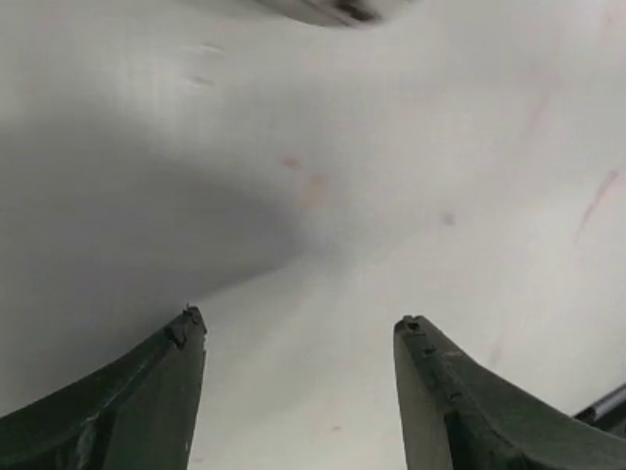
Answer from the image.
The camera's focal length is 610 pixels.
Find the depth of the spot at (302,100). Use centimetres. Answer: 14.3 centimetres.
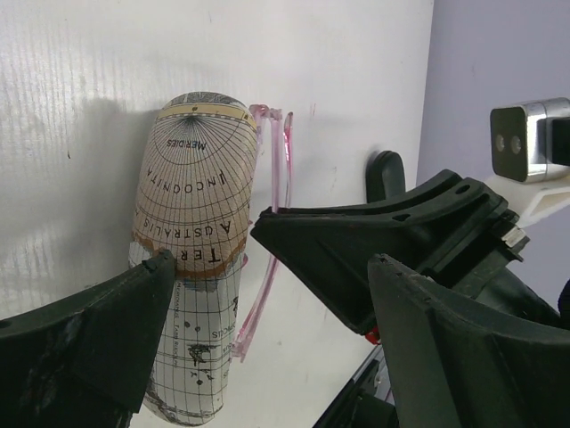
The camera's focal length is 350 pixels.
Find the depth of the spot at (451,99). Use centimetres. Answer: 63.9 centimetres.
